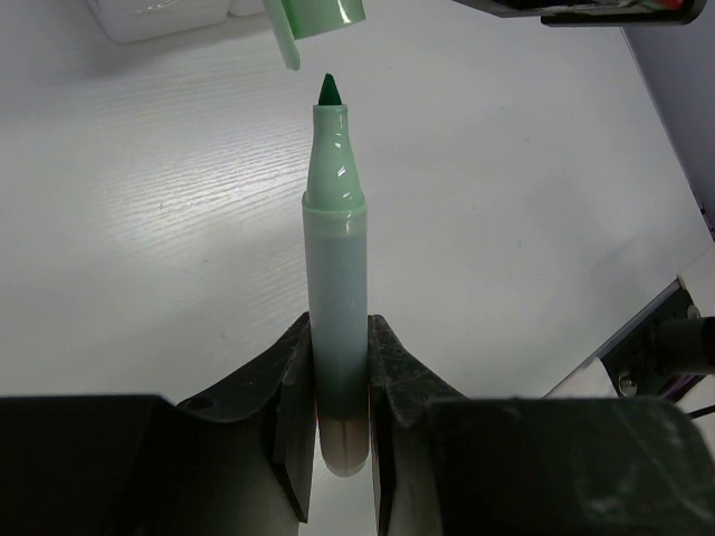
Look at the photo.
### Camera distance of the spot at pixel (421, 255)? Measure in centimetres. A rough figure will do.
About 39 centimetres.

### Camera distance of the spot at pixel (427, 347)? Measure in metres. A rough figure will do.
About 0.37 metres.

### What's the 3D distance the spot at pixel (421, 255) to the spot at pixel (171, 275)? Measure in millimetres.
About 205 millimetres.

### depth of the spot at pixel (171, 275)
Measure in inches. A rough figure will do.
About 11 inches.

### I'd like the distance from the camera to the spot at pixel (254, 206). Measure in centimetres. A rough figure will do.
About 33 centimetres.

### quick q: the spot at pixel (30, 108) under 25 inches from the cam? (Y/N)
Y.

